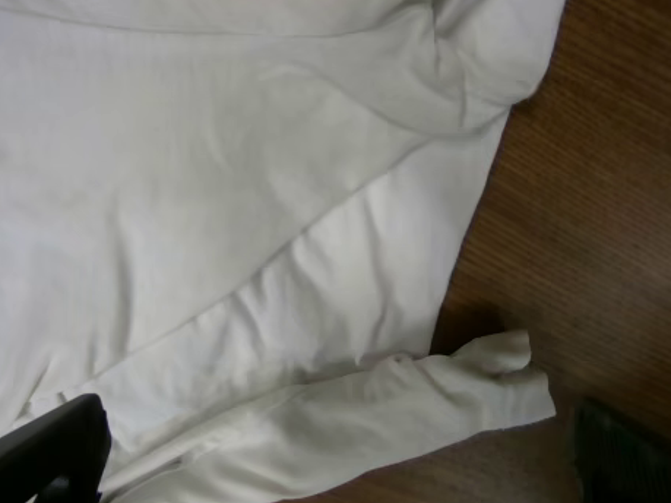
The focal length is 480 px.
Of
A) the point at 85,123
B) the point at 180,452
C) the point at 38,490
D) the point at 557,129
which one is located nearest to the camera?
the point at 38,490

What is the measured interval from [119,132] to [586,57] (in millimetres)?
163

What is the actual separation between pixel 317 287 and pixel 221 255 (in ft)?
0.134

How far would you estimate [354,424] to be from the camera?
18.3 cm

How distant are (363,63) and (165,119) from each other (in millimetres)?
64

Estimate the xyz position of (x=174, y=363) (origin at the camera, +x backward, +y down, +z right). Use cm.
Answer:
(-18.5, 4.4, -6.2)

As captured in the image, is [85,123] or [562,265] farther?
[562,265]

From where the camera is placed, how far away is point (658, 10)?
0.163m

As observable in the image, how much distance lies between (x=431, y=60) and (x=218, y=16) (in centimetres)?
6.6

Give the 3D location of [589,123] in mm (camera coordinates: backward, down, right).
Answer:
(-175, -48, 95)

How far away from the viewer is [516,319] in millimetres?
199

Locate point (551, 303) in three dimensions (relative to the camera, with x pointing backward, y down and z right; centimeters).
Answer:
(-19.7, 2.2, 9.1)

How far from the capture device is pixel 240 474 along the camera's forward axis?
0.199 meters

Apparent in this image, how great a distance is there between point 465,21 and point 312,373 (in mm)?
144

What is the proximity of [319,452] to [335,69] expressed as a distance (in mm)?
142

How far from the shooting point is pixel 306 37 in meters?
0.142

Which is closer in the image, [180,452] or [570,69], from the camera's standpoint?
[570,69]

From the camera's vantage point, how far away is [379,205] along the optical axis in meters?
0.180

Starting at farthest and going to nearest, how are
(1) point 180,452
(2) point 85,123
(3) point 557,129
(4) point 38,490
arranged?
1. (1) point 180,452
2. (3) point 557,129
3. (2) point 85,123
4. (4) point 38,490

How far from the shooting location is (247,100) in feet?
0.490

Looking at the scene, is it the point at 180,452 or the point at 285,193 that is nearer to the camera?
the point at 285,193

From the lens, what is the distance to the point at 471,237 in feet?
0.616

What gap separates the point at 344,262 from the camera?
0.609ft
